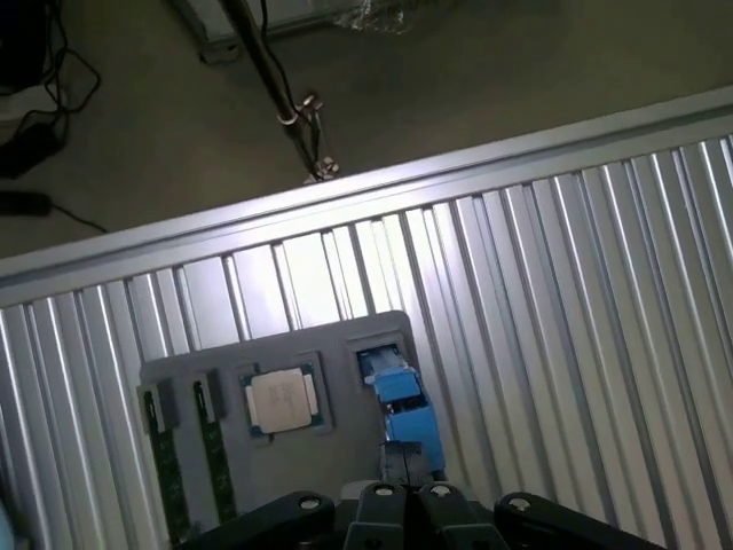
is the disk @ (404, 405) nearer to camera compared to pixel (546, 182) Yes.
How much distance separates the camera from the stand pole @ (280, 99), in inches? 18.1 inches.
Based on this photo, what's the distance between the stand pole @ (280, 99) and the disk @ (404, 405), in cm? 37.5 centimeters or so.
